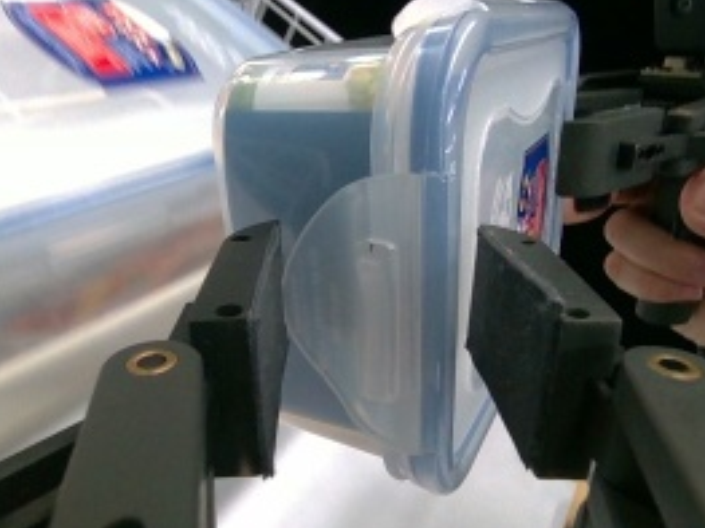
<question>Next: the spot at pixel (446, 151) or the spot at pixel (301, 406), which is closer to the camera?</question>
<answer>The spot at pixel (446, 151)</answer>
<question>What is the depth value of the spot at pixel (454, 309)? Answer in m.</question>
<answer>0.116 meters</answer>
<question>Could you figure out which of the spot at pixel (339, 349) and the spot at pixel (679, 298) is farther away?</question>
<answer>The spot at pixel (679, 298)</answer>
